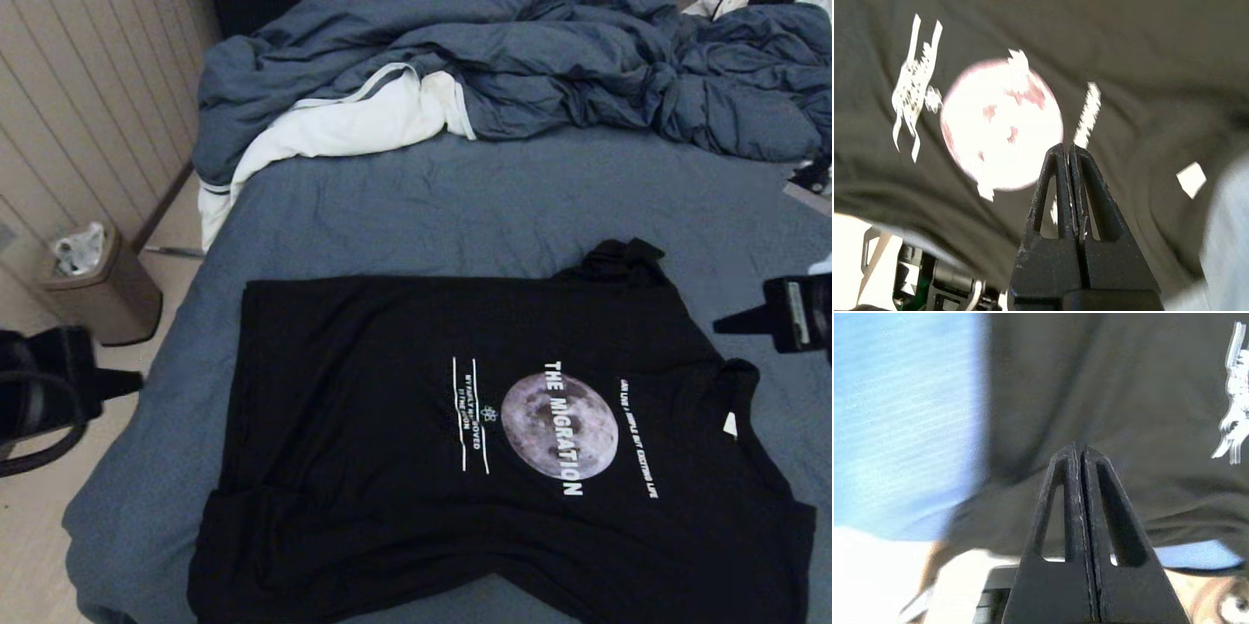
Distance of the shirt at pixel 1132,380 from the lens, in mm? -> 319 millimetres.
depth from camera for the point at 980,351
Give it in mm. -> 273 millimetres.
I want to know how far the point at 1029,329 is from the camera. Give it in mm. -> 283 millimetres.
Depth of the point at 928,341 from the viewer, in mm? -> 259 millimetres.
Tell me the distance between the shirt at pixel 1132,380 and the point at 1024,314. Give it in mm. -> 114 millimetres.
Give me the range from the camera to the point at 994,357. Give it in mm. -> 278 millimetres.
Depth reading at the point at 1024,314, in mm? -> 279 millimetres.
